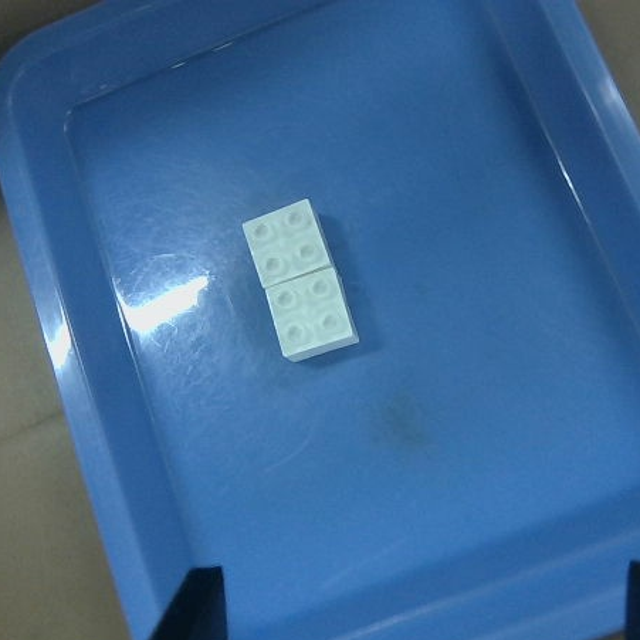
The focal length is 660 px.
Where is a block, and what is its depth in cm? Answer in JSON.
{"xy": [311, 318], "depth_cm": 28.3}
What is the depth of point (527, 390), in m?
0.29
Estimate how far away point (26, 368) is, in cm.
31.8
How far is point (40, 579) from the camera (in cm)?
30.1
